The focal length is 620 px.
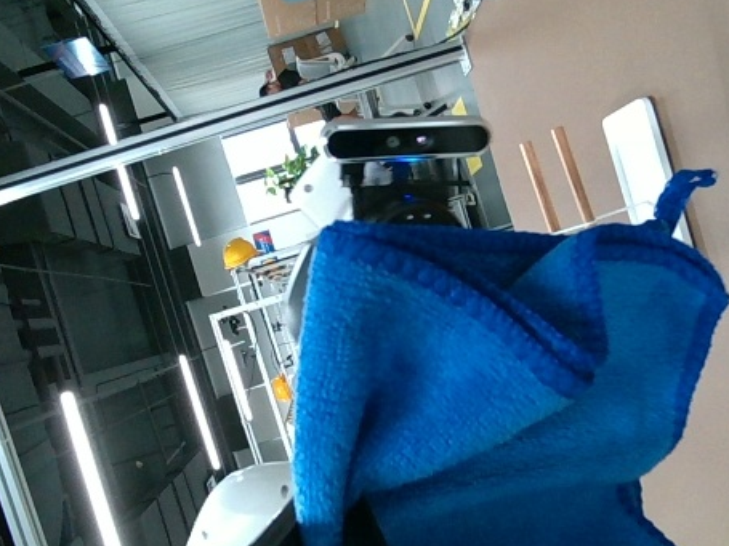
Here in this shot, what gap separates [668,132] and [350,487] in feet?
2.35

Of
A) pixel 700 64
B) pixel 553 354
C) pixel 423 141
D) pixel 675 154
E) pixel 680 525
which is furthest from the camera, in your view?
pixel 680 525

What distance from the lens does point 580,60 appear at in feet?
2.87

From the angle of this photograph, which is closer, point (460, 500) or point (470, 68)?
point (460, 500)

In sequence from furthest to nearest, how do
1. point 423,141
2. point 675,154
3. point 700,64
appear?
point 675,154
point 700,64
point 423,141

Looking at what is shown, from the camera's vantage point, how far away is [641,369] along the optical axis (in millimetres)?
144

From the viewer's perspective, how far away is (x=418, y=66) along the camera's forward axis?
1383 mm

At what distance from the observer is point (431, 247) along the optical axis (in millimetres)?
130

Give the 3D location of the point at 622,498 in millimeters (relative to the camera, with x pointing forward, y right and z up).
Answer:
(150, 64, -56)

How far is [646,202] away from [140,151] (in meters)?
1.03

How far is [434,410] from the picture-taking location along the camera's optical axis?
133mm

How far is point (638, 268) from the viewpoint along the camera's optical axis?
141mm

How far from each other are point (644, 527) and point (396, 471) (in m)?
0.07

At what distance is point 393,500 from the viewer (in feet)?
0.47

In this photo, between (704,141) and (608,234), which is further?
(704,141)

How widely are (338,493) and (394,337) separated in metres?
0.04

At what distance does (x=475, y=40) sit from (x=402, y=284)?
1.25m

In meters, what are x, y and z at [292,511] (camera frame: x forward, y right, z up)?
(0.143, -0.017, -0.056)

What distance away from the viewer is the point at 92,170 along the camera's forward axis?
1373 mm

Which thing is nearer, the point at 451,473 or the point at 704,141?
the point at 451,473

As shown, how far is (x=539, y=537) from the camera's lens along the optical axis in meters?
0.15

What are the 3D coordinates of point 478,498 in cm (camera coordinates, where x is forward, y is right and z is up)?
(14.5, 2.7, -5.4)

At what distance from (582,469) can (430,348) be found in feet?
0.17
